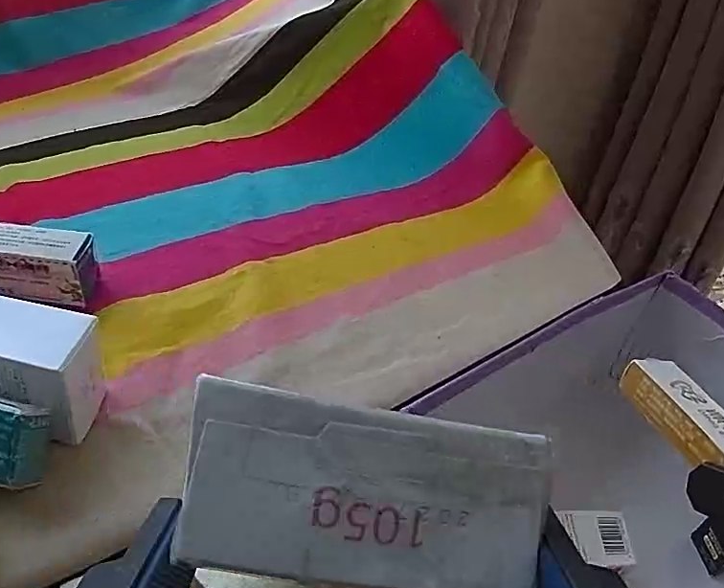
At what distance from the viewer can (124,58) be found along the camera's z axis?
58.5 cm

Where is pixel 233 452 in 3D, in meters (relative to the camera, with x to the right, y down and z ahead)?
(-0.022, 0.027, 0.096)

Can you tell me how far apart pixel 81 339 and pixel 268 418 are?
14.3 cm

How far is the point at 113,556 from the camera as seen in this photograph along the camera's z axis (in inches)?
7.41

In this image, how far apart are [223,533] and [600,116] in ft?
3.60

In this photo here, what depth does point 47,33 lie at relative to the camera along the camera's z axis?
1.790 ft

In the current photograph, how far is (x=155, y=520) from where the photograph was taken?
9.9 centimetres

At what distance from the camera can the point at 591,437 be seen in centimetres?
42.2

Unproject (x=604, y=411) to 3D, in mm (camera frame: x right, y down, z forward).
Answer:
(199, 92, 448)

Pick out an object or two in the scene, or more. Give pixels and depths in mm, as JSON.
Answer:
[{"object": "striped cloth", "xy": [190, 113], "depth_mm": 522}, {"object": "grey carton", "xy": [362, 496], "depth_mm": 96}]

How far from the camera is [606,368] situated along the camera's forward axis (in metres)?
0.47

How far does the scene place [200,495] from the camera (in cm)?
9.3

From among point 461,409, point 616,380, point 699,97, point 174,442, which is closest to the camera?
point 174,442

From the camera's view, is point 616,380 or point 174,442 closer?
point 174,442

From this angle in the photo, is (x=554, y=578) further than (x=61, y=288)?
No

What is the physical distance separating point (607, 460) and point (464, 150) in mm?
274

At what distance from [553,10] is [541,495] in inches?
32.21

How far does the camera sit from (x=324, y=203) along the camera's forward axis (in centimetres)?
41.4
